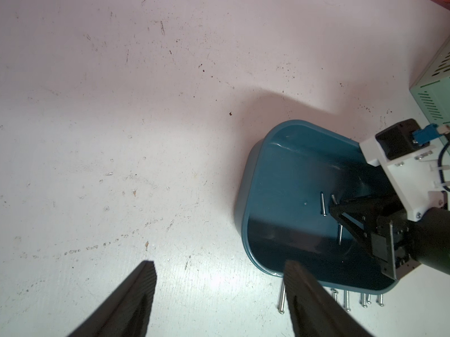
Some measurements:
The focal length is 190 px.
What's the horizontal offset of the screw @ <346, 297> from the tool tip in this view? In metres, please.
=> About 0.207 metres to the right.
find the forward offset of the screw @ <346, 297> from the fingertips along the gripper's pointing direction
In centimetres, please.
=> 11.9 centimetres from the fingertips.
